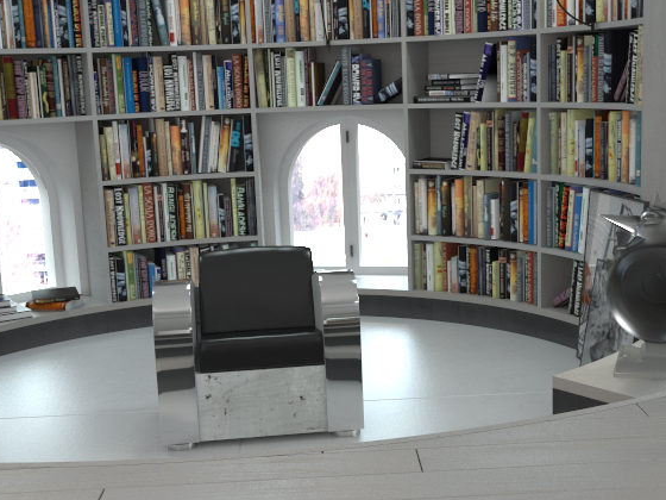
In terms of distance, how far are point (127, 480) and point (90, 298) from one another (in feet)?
14.9

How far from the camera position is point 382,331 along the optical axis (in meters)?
6.07

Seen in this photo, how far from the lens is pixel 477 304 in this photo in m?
6.07

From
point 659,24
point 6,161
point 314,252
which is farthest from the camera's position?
point 314,252

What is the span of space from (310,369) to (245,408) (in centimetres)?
31

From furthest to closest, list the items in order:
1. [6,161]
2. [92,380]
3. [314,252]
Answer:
[314,252], [6,161], [92,380]

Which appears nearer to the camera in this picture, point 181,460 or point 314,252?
point 181,460

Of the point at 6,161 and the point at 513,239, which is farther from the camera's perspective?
the point at 6,161

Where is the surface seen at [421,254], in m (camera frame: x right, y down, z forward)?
(0.53, 0.03, 6.31)

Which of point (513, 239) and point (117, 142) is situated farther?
point (117, 142)

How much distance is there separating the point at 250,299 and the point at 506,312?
6.14 ft

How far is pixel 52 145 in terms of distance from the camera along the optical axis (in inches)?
250

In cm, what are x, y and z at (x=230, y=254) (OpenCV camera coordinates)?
(-46, 2, 472)

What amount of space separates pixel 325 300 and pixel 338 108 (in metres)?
2.32

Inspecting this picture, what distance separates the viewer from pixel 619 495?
1.88 meters

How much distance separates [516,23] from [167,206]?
2333mm

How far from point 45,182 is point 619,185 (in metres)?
3.48

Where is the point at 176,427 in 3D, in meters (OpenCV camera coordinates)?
(-0.62, 0.71, 4.20)

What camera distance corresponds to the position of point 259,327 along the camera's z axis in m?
4.60

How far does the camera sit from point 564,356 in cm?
537

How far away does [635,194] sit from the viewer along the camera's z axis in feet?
15.9

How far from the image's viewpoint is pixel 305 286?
466 cm

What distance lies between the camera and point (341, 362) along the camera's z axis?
4238mm
